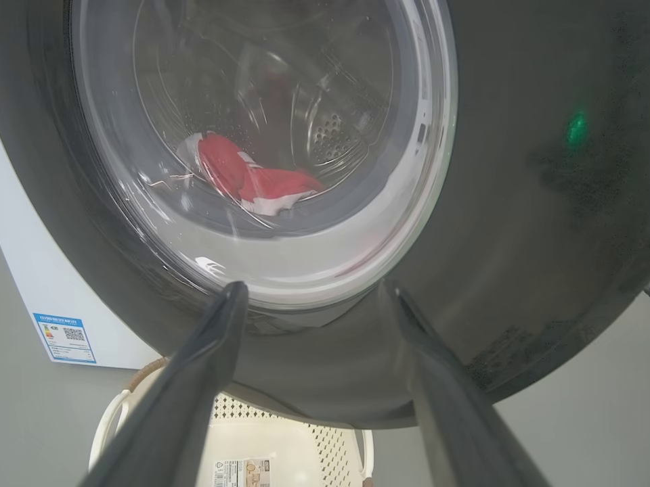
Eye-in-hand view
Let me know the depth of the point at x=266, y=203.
16.7 inches
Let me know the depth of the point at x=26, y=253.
15.4 inches
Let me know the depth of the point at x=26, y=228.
14.5 inches
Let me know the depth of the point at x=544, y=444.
24.0 inches
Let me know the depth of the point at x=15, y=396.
19.3 inches
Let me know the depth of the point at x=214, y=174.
15.9 inches
